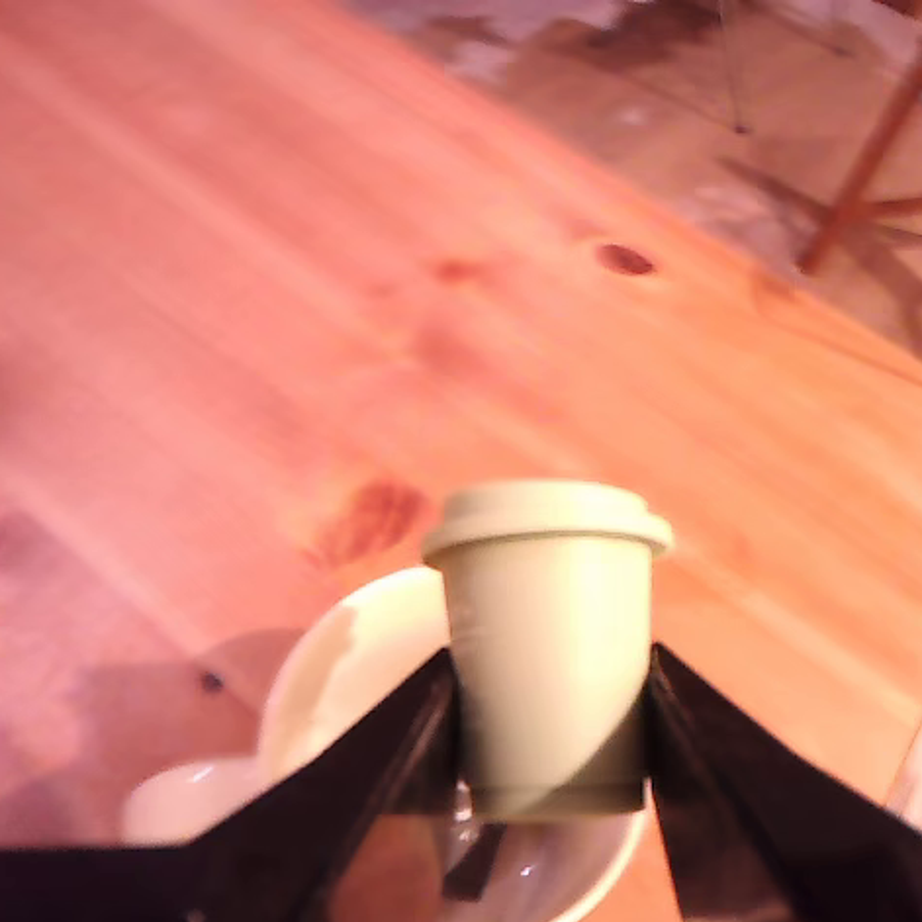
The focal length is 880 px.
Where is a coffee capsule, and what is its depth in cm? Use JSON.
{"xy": [551, 656], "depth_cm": 11.3}
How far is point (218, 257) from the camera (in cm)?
36.6
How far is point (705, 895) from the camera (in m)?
0.09
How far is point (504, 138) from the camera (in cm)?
45.9
